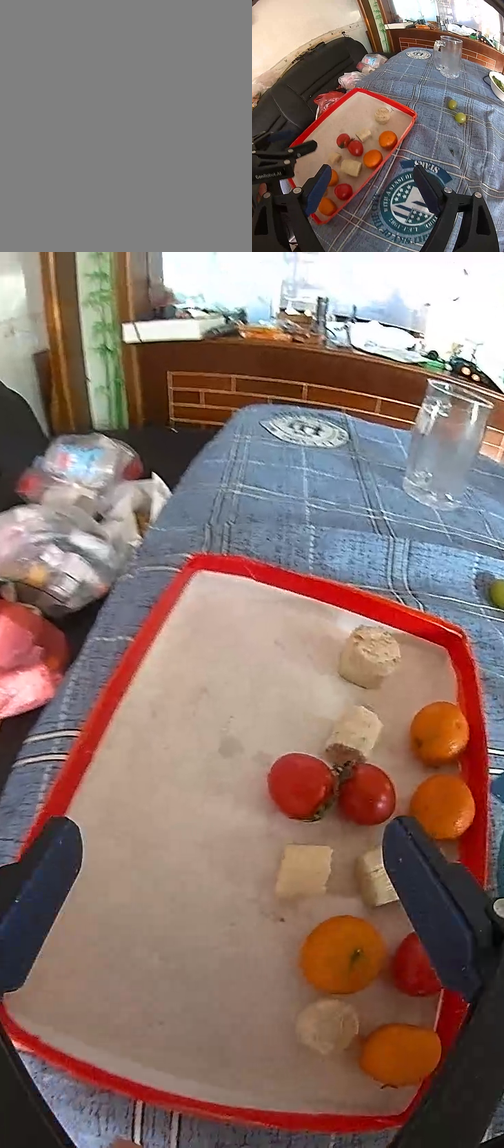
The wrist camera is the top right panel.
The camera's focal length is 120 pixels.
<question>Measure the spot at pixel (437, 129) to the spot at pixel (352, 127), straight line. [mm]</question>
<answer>199 millimetres</answer>
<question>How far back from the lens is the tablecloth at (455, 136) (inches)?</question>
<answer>8.6 inches</answer>
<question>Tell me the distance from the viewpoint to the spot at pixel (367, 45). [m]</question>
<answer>1.377 metres</answer>
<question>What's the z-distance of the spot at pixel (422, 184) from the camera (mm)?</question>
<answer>84 millimetres</answer>
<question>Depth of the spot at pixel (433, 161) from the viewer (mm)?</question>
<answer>202 millimetres</answer>
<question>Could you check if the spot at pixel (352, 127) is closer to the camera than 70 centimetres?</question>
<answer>yes</answer>
